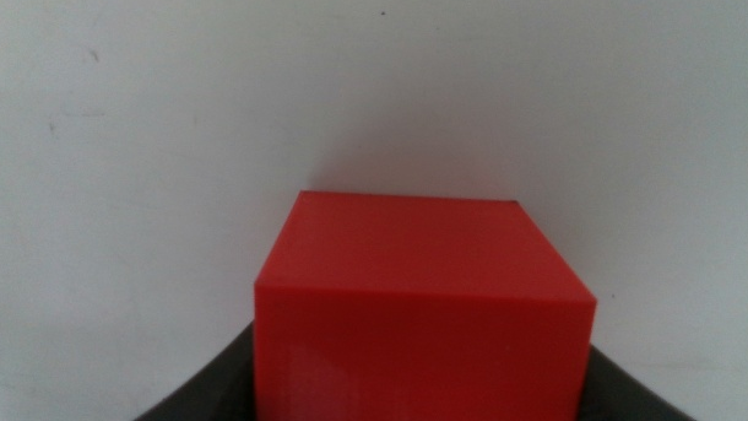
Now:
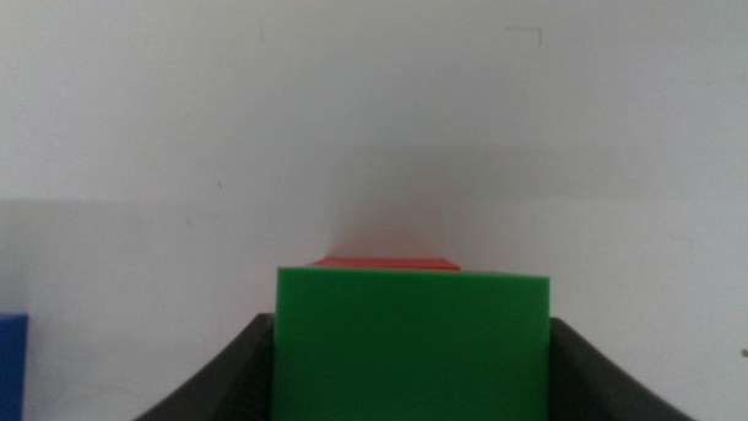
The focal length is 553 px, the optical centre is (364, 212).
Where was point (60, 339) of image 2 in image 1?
out of view
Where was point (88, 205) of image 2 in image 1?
out of view
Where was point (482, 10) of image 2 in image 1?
out of view
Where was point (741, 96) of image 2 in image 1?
out of view
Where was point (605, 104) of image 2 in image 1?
out of view
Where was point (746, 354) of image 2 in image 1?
out of view
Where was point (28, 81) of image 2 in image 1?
out of view
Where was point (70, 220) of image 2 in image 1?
out of view
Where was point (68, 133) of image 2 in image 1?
out of view
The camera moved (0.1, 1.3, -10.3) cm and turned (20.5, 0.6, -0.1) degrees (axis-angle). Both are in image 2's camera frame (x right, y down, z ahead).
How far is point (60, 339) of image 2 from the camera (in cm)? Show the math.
Same point in image 1: out of view, so can't triangulate
Depth ~ 21.8 cm
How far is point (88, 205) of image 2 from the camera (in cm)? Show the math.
Same point in image 1: out of view, so can't triangulate
Depth ~ 22.2 cm
